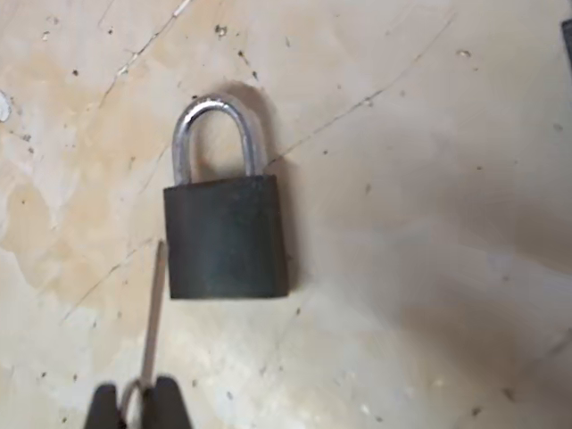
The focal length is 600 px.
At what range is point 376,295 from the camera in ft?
0.506

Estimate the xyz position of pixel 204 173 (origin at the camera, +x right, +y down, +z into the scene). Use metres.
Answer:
(-0.023, -0.011, 0.173)

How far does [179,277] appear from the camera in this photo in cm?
16.4

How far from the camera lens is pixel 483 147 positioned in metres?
0.144

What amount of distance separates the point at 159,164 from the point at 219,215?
0.032 m

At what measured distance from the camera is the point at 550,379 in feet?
0.463

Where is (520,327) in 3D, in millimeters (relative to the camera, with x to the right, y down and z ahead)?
(44, 19, 143)

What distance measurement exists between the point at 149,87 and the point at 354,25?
0.213 ft

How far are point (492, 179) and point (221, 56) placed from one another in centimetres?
7.3

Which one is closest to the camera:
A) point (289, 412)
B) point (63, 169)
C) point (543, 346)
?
point (543, 346)

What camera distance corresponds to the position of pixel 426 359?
15.0 cm

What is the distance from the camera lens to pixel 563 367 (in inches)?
5.51

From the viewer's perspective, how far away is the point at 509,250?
143 mm

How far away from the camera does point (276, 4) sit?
16.4 centimetres

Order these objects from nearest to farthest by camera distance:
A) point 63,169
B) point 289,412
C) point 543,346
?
point 543,346 < point 289,412 < point 63,169

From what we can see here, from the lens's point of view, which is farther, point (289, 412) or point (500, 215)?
point (289, 412)

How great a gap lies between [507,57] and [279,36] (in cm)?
5.4

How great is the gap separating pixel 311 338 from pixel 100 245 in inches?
2.82

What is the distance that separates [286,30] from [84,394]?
121mm

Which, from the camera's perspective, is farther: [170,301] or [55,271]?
[55,271]

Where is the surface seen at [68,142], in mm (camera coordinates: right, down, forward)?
(-74, -22, 196)

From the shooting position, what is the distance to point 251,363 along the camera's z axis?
6.59 inches

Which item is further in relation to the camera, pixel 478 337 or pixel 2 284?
pixel 2 284
